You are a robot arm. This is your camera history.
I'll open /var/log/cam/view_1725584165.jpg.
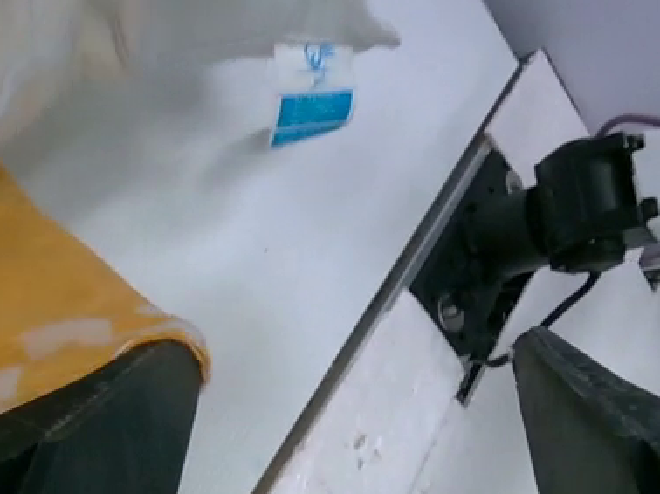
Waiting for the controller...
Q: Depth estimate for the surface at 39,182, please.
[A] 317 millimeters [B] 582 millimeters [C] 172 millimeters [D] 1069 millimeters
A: [A]
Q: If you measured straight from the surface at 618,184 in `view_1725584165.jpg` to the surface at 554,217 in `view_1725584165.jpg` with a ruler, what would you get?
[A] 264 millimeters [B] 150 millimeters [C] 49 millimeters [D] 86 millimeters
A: [C]
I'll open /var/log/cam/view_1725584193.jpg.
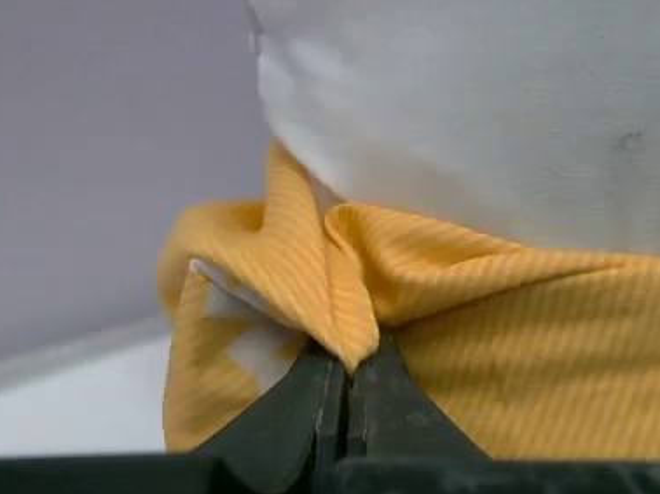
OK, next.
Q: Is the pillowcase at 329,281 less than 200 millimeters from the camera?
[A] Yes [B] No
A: [A]
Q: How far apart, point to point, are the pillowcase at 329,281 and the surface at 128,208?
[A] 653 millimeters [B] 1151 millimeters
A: [A]
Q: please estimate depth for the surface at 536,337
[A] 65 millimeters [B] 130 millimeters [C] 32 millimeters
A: [B]
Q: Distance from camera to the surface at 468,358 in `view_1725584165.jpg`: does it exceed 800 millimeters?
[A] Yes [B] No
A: [B]
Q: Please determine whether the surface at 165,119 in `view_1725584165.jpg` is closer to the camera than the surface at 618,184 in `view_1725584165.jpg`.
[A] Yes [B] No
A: [A]
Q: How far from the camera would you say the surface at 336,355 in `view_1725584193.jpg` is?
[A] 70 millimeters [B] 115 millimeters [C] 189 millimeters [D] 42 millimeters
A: [B]
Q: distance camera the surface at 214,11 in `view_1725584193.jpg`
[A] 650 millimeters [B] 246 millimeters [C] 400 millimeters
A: [A]
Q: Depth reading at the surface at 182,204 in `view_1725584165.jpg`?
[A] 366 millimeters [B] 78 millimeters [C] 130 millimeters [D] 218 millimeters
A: [A]
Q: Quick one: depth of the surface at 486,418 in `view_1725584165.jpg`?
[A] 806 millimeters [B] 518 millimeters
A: [B]
